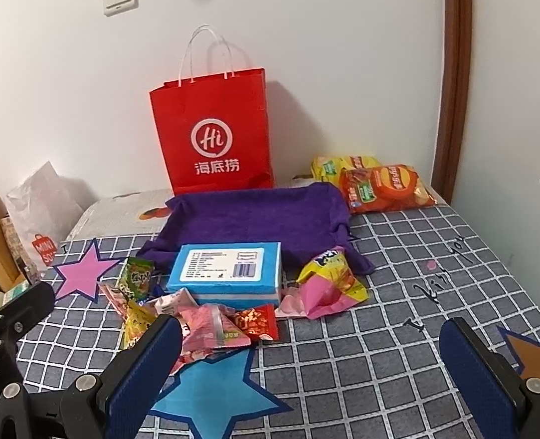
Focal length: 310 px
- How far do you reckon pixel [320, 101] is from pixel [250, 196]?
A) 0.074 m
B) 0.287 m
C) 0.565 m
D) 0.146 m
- B) 0.287 m
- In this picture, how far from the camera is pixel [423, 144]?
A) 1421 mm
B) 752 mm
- B) 752 mm
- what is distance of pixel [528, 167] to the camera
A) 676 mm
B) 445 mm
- B) 445 mm
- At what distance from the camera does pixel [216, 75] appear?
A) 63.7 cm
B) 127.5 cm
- A) 63.7 cm
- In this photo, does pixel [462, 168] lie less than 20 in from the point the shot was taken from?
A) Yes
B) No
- B) No
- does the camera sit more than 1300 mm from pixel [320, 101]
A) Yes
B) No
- B) No
